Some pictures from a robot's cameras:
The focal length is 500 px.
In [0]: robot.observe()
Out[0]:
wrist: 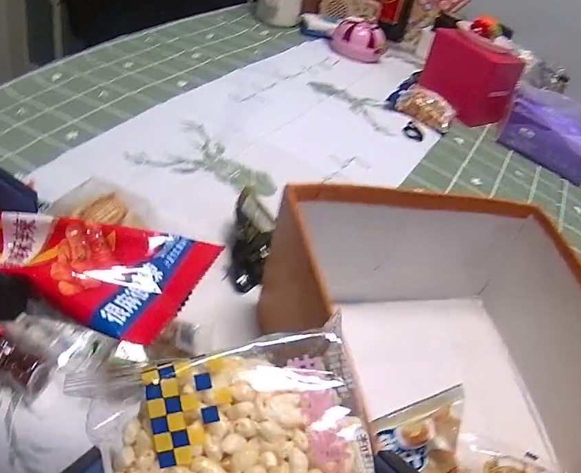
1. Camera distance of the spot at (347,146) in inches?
23.6 in.
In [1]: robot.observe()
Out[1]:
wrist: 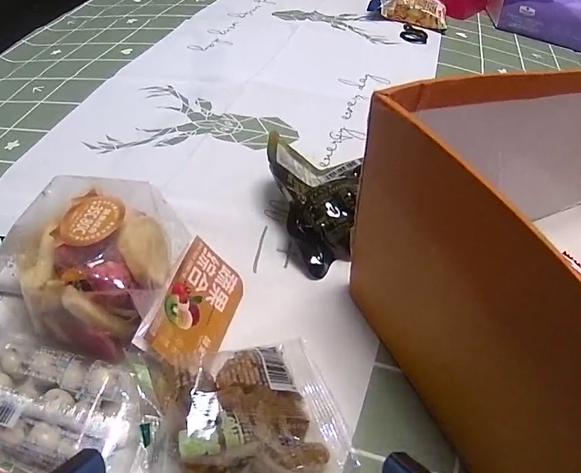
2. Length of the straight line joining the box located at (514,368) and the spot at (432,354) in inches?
2.0 in.
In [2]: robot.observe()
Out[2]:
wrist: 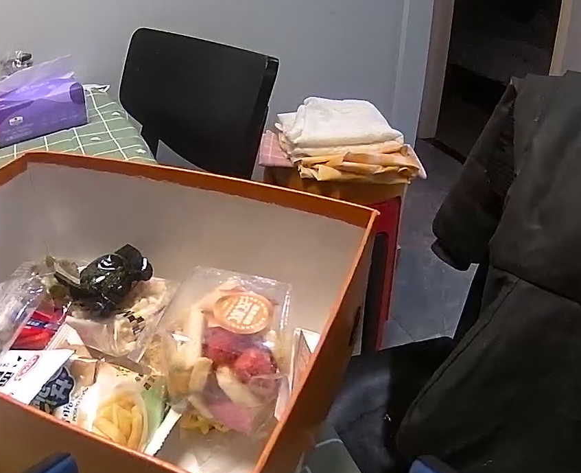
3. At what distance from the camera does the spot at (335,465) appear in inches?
11.2 in.
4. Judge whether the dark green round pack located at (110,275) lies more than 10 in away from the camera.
Yes.
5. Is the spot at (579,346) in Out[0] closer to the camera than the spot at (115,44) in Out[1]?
Yes.
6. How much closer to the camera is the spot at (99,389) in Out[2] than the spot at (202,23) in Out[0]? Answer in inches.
23.4 in.
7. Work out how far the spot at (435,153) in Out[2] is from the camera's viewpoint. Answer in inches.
106.8 in.
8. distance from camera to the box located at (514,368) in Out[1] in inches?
6.0 in.
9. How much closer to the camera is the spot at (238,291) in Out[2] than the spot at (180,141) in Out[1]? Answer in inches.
3.4 in.
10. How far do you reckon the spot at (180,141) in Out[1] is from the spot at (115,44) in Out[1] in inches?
9.7 in.
